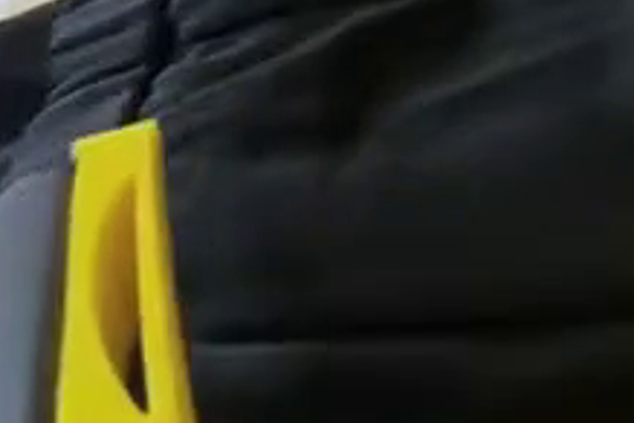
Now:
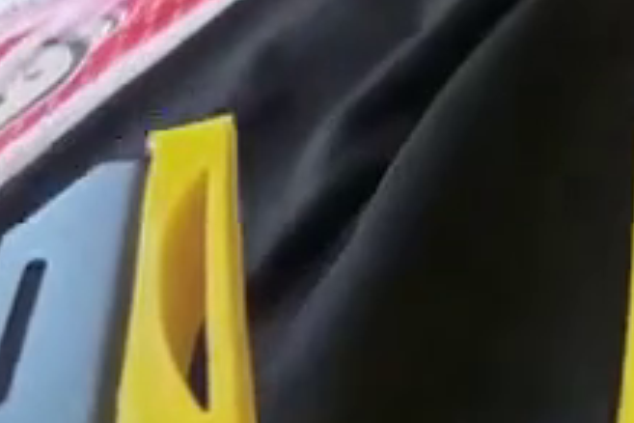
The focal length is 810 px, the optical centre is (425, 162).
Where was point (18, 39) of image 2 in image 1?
out of view
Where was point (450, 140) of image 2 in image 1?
moved
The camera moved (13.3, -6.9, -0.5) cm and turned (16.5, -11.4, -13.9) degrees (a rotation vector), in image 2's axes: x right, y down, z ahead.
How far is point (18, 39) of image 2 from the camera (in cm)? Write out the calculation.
Same point in image 1: out of view, so can't triangulate
Depth by eye ≈ 62.2 cm
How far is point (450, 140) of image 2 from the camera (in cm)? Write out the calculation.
Same point in image 1: it moved, so can't triangulate
Depth by eye ≈ 36.4 cm
